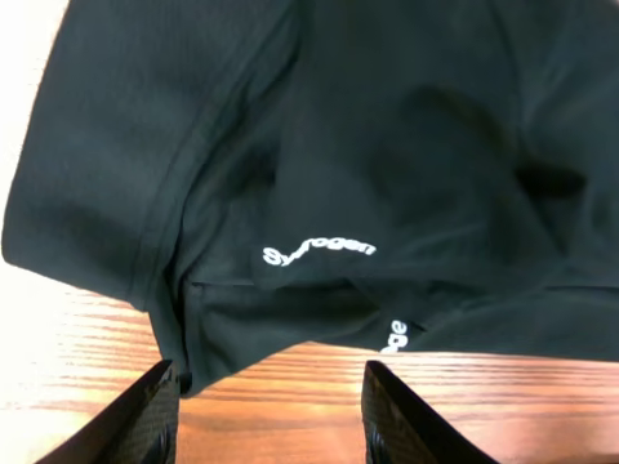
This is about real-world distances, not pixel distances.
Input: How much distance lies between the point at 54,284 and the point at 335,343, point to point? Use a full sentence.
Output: The vector from the point at 54,284 to the point at 335,343 has a length of 0.157 metres.
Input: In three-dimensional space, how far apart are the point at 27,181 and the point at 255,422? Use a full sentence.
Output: The straight-line distance between the point at 27,181 and the point at 255,422 is 0.213 metres.
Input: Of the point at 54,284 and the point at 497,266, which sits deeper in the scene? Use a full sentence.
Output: Comparing the point at 497,266 and the point at 54,284, the more distant object is the point at 497,266.
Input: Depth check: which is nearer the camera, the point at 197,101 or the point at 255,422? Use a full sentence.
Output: Of the point at 197,101 and the point at 255,422, the camera is closer to the point at 197,101.
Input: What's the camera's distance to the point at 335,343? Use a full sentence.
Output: As far as I can tell, the point at 335,343 is 0.253 metres from the camera.
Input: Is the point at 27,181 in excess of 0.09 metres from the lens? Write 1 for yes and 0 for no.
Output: 1
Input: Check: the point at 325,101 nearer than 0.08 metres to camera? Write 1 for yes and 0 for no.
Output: 0
